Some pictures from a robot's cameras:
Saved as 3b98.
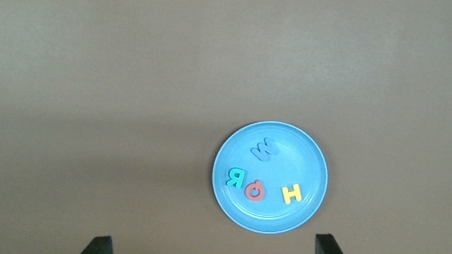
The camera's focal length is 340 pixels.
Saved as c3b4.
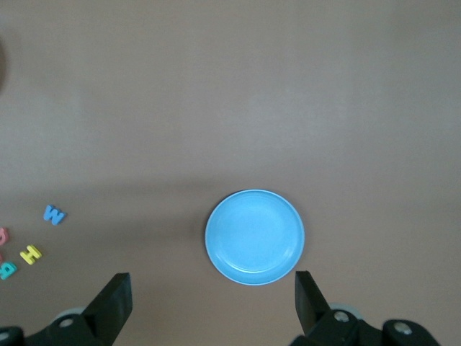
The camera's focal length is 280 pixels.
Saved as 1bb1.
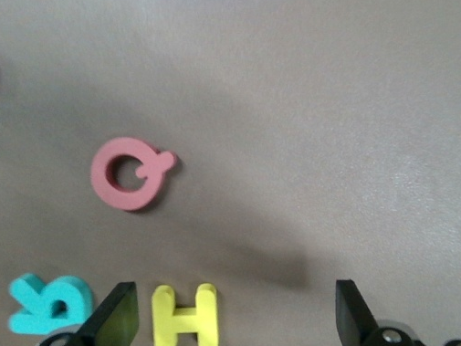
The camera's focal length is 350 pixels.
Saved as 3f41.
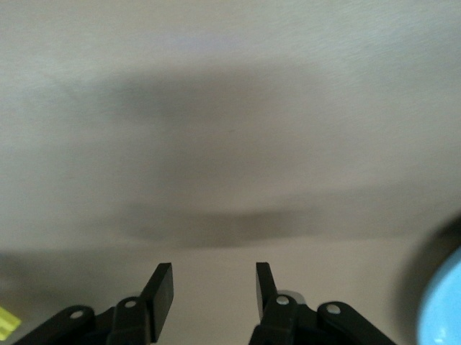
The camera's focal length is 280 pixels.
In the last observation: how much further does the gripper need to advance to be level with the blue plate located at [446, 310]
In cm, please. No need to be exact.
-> 3 cm
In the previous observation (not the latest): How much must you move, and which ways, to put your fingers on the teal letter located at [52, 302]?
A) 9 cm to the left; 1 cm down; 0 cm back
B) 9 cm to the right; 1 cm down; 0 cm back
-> A
